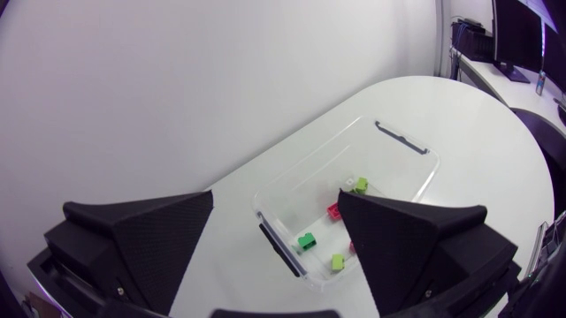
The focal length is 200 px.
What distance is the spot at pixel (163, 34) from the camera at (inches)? 13.4
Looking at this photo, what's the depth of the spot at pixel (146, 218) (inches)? 1.9
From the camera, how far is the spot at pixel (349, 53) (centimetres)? 64.0
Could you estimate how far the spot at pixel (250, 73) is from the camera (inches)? 19.8
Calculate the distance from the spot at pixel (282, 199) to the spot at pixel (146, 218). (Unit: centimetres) 30.0
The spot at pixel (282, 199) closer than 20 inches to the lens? Yes
